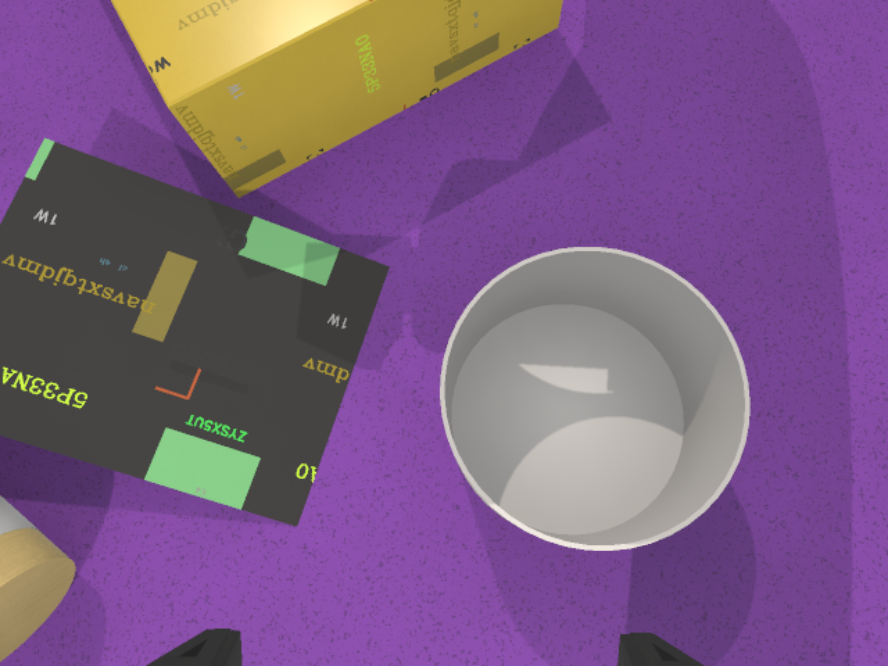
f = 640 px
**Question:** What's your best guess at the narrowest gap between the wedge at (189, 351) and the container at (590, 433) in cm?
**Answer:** 3.7 cm

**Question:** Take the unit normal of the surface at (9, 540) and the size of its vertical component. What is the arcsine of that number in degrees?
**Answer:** 21°

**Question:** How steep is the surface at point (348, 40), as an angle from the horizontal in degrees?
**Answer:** 90°

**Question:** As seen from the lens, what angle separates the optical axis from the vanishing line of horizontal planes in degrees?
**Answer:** 75°

